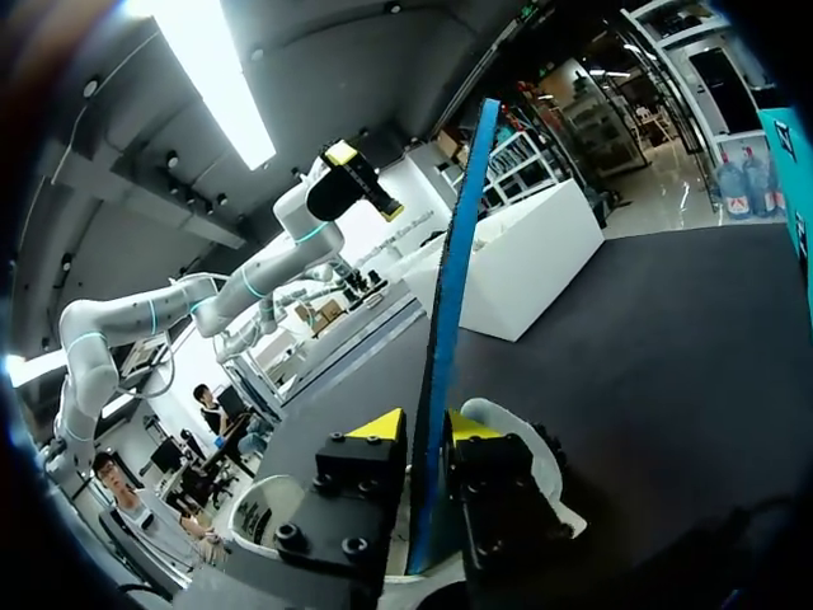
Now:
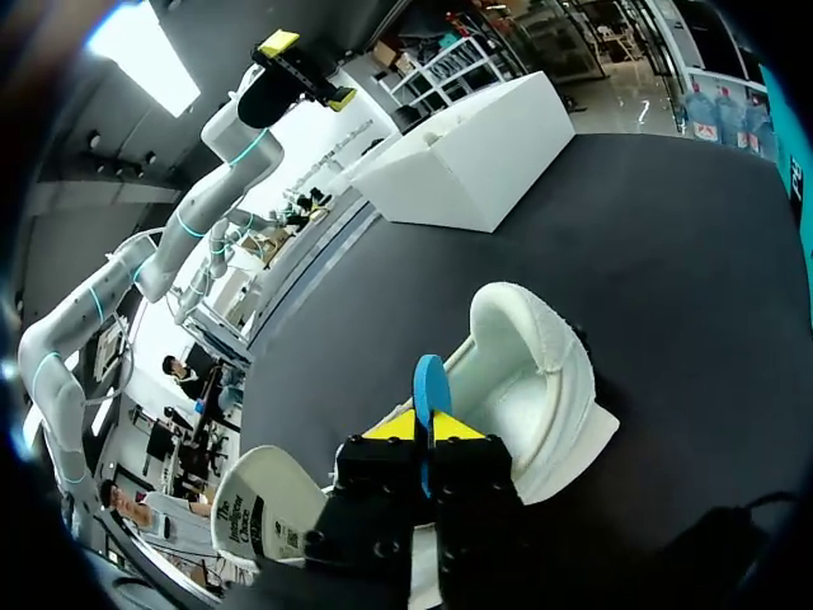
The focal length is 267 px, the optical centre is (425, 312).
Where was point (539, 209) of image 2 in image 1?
[560, 320]
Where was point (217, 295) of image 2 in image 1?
[262, 349]
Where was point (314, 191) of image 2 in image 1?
[372, 273]
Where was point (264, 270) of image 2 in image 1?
[313, 338]
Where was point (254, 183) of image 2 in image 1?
[315, 264]
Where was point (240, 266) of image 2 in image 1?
[290, 328]
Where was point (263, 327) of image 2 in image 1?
[301, 391]
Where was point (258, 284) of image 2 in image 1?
[304, 350]
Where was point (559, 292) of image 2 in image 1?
[561, 401]
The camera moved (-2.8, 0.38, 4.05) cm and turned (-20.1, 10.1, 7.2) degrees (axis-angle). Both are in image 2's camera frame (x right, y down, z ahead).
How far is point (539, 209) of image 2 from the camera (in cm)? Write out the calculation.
Same point in image 1: (560, 320)
Lens distortion: too large to triangulate
Depth by eye ≈ 30.8 cm
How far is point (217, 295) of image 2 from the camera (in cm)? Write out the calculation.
Same point in image 1: (262, 349)
Lens distortion: too large to triangulate
Depth by eye ≈ 351.4 cm
